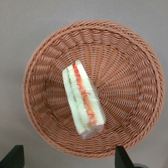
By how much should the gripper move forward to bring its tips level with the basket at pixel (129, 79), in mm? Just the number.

197

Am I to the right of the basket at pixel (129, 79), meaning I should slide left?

No

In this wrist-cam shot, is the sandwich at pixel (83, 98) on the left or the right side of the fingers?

right

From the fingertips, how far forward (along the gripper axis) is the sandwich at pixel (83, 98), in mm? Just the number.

123

